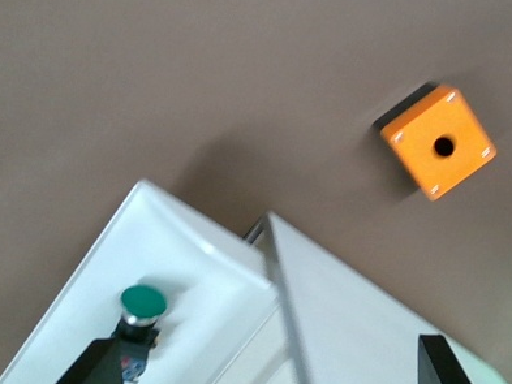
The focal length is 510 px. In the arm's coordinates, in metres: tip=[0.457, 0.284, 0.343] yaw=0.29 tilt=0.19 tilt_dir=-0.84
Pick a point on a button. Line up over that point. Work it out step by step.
Button: at (141, 303)
Spot straight below the gripper: (258, 124)
Gap right in the image ~ -0.101 m
Gap up in the image ~ -0.121 m
Image right, in the arm's axes = (cos(yaw), sin(yaw)) = (cos(0.29), sin(0.29)) = (0.958, 0.286)
Image up, in the arm's axes = (-sin(yaw), cos(yaw)) = (-0.286, 0.958)
Move = gap right * image right + gap up * image up = -0.101 * (0.958, 0.286) + (-0.121) * (-0.286, 0.958) = (-0.062, -0.145) m
Target = tip + move = (0.457, 0.284) + (-0.062, -0.145) = (0.395, 0.139) m
Distance to move = sqrt((-0.062)**2 + (-0.145)**2) = 0.158 m
Lined up before the move (within 0.02 m)? 0.158 >= 0.02, so no
